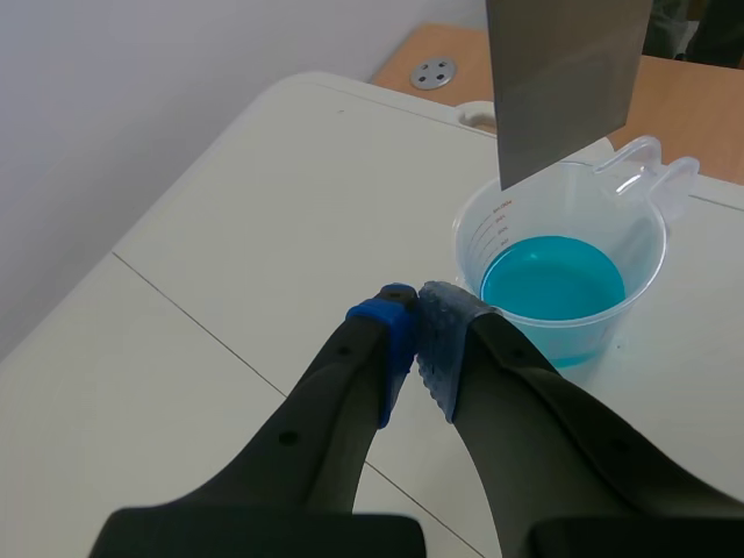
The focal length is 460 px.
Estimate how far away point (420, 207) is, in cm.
35.8
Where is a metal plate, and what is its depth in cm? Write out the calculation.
Pixel: (435, 72)
Edge pixels: (410, 81), (454, 66)
Apparent size = √((454 - 410)² + (81 - 66)²) = 46 px
Physical size ≈ 7.9 cm
Distance from the camera = focal length · physical size / apparent size = 460 · 7.9 / 46 = 79.0 cm
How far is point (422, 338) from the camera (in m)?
0.13
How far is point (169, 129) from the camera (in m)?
0.57
